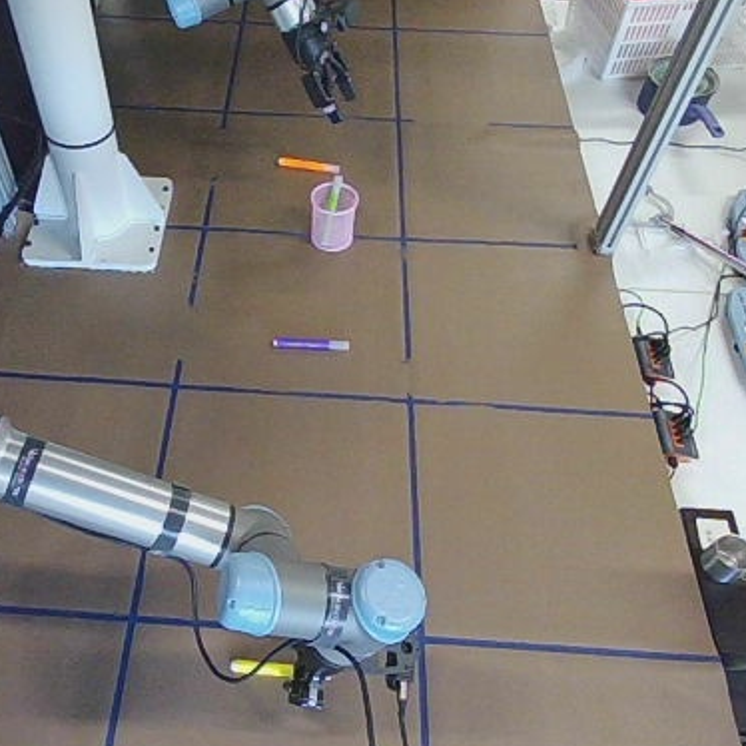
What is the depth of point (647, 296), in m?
1.525
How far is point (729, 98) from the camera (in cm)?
193.7
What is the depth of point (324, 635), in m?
0.708
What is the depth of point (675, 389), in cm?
137.4
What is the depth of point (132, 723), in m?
0.948
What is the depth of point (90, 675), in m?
0.984
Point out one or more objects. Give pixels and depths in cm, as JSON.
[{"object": "long metal rod", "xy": [691, 238], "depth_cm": 158.9}, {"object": "pink mesh pen holder", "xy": [332, 214], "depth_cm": 145.5}, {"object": "black box under cup", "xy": [737, 613], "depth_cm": 106.8}, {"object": "small steel cup", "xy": [725, 561], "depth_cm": 107.8}, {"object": "white red plastic basket", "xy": [633, 8], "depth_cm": 179.3}]
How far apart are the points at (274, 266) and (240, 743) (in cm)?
86.0
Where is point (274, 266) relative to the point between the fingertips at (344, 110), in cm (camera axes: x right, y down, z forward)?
-12.8, 27.1, 7.3
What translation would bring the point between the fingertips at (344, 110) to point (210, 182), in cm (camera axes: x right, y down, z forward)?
-26.3, 6.5, 21.3
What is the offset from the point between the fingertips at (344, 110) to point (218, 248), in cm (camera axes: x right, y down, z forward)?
-23.8, 23.1, 9.9
